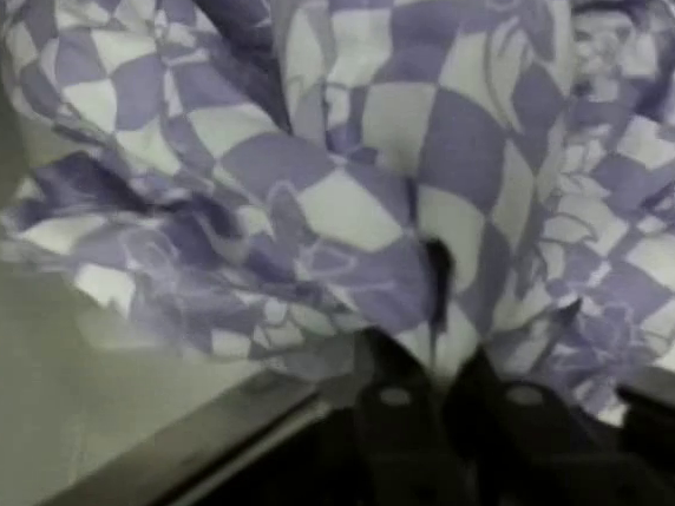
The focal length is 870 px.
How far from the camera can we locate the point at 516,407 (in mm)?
127

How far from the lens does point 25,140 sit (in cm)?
28.9

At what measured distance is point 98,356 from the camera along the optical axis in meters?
0.35

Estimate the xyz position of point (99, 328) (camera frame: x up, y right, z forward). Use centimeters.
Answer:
(-3.1, -9.8, 34.9)

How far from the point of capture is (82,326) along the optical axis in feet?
1.12

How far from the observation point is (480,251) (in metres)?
0.14

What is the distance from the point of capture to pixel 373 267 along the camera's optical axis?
142 millimetres

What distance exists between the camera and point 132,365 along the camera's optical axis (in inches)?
13.95

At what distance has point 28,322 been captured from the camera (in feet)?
0.93

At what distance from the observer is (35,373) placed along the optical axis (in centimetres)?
28.6
